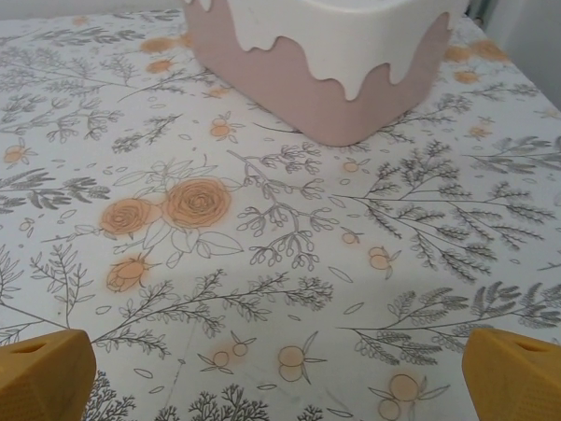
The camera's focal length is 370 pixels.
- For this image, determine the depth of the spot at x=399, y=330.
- Around 16.5 cm.
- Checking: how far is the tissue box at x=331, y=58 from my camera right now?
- Around 19.1 cm.
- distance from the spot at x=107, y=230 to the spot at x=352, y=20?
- Around 16.8 cm.
